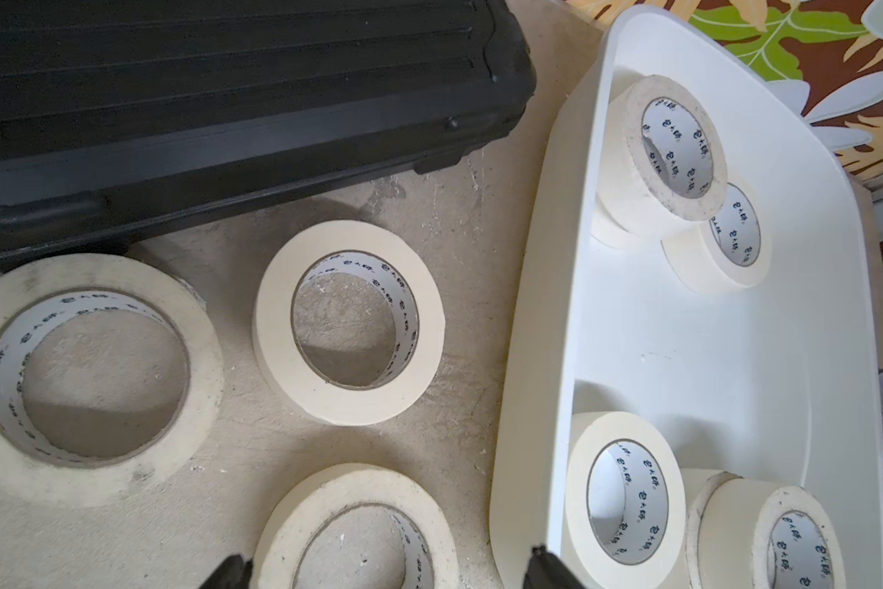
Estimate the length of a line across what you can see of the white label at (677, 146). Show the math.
Actual size: about 8.4 cm
Opposite edges: (652, 100), (703, 195)
Apparent size = sqrt((703 - 652)^2 + (195 - 100)^2) = 108 px
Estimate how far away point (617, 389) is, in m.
0.36
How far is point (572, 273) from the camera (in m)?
0.24
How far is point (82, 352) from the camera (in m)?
0.23
